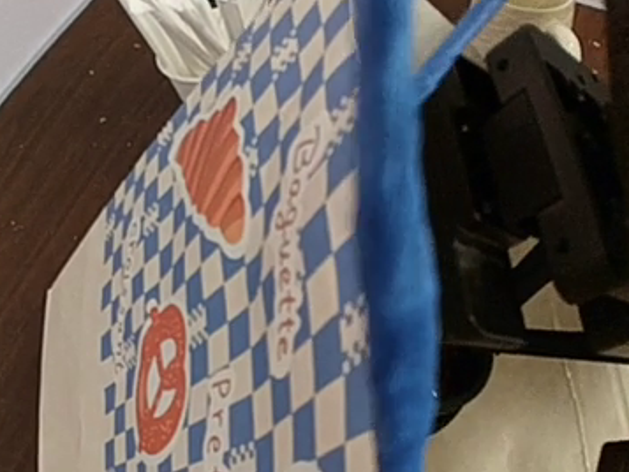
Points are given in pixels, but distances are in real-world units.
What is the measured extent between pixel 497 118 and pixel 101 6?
0.696m

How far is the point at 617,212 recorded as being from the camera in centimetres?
11.0

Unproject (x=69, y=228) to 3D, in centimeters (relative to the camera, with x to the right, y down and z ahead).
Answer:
(-21.8, -1.0, 50.0)

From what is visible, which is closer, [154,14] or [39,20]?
[154,14]

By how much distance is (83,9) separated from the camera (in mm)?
694

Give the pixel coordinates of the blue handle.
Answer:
(386, 213)

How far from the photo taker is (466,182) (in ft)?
0.386

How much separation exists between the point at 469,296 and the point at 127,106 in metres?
0.531

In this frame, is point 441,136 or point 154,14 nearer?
point 441,136

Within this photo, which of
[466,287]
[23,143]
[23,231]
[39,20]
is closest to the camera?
[466,287]

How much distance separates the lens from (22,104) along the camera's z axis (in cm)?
60.7

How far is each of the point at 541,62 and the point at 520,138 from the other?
19 millimetres

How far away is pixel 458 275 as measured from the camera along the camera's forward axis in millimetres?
111

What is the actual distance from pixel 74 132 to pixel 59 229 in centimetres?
11.8

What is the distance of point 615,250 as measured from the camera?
102 millimetres

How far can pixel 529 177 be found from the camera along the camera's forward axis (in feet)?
0.379

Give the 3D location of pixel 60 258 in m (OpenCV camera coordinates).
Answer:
(-0.221, 0.016, 0.485)

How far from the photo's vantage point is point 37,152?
56.0cm
